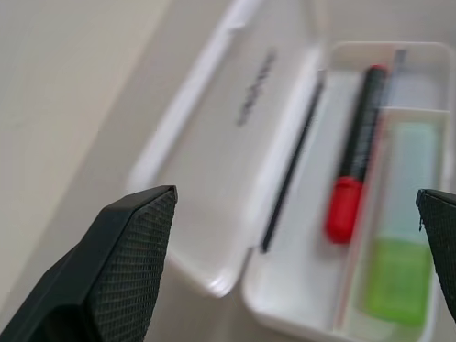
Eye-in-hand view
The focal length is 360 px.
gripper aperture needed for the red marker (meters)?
0.016 m
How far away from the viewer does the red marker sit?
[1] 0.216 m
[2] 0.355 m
[1]
